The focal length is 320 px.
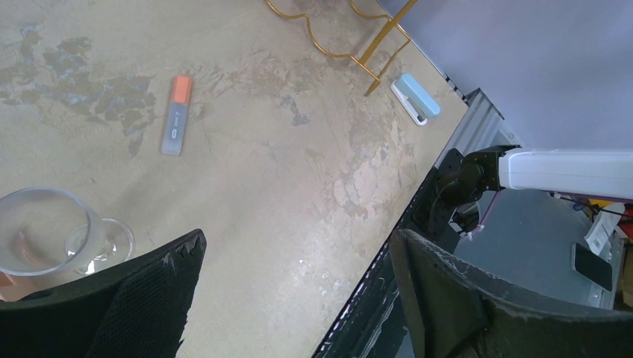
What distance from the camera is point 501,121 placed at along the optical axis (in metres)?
0.76

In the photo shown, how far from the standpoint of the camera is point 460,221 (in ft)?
2.03

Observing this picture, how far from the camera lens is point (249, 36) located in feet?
1.74

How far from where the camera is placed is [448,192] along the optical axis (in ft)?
1.88

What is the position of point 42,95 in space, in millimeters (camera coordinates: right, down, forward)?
(-340, -106, 387)

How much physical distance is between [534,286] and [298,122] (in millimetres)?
600

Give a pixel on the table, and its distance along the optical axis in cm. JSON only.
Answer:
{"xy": [297, 242], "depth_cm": 48.2}

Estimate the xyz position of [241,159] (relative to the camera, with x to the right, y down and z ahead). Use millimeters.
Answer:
(-118, -33, 475)

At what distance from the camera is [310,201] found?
0.51 m

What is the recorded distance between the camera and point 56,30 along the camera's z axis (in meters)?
0.41

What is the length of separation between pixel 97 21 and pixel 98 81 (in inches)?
3.58

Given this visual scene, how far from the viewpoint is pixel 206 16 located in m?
0.51

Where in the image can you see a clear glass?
[45, 239]

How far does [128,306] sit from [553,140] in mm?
879

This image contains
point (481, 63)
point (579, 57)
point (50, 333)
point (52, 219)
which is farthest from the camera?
point (481, 63)

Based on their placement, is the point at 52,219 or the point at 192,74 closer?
the point at 52,219

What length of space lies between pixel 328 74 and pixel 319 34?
83 millimetres

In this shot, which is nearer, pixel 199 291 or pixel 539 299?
pixel 539 299

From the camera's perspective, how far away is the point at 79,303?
0.232 feet
